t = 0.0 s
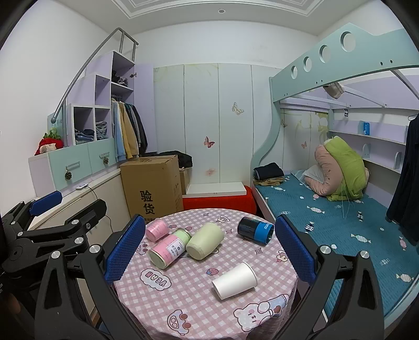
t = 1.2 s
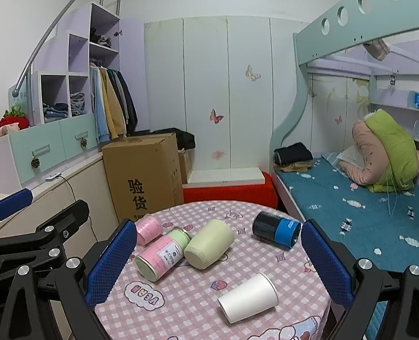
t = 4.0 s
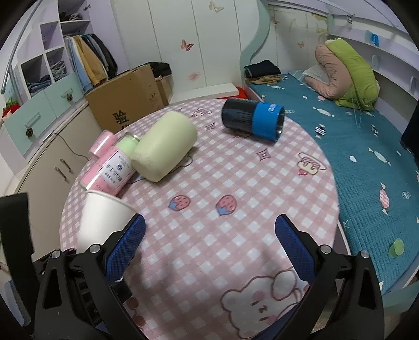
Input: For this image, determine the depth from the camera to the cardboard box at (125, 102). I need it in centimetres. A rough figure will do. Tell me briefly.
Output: It's roughly 91 cm from the lens.
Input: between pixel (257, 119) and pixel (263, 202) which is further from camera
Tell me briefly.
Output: Probably pixel (257, 119).
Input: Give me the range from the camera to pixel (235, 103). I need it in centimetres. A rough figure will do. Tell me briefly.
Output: It's roughly 28 cm from the lens.
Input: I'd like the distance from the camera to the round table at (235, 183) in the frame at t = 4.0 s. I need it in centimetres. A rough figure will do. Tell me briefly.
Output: Looks like 24 cm.
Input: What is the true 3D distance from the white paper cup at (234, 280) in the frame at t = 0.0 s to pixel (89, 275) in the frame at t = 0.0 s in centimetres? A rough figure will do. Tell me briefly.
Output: roughly 33 cm
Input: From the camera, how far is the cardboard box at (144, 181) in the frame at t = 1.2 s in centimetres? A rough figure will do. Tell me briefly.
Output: Estimated at 127 cm.
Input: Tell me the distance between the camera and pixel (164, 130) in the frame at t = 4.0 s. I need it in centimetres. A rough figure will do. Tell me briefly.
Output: Somewhere near 24 cm.
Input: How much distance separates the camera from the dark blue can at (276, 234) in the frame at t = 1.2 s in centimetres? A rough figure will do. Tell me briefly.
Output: It's roughly 45 cm from the lens.
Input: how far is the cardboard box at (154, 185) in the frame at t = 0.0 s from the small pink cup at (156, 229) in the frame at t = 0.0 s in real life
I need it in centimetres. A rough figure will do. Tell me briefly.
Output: About 79 cm.
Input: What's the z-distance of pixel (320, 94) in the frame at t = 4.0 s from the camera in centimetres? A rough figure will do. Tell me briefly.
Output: It's roughly 103 cm from the lens.
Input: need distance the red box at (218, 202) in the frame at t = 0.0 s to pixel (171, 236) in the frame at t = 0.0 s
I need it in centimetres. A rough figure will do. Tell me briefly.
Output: Estimated: 121 cm.
